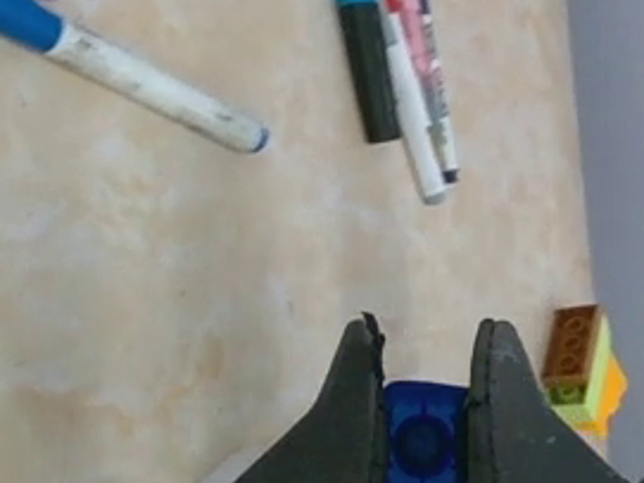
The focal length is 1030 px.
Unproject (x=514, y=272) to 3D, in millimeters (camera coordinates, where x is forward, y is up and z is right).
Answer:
(669, -20, 128)

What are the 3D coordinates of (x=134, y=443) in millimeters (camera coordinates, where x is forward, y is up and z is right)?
(386, -73, -67)

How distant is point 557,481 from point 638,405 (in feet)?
2.501

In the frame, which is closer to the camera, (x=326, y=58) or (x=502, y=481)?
(x=502, y=481)

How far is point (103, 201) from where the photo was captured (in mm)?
390

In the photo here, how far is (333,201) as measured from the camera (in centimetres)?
51.1

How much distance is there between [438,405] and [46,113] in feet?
0.922

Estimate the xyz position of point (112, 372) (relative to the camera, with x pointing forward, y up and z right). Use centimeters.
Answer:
(38.2, -4.7, -7.4)

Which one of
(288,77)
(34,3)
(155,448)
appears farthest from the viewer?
(288,77)

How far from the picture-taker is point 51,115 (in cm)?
37.6

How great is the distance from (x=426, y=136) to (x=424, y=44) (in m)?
0.057

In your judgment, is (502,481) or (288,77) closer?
(502,481)

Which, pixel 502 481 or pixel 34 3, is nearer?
pixel 502 481

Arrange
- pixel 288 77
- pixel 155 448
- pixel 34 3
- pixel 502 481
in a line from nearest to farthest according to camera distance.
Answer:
pixel 502 481 < pixel 34 3 < pixel 155 448 < pixel 288 77

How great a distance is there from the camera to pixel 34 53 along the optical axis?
375 mm

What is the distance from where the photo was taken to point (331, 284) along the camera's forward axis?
0.498m

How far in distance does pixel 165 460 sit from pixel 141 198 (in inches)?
3.92

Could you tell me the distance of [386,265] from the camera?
541 millimetres

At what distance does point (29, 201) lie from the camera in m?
0.363

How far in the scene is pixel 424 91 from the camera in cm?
58.8

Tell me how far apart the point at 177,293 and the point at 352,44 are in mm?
188

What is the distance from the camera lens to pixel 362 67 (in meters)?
0.534

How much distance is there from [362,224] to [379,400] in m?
0.419
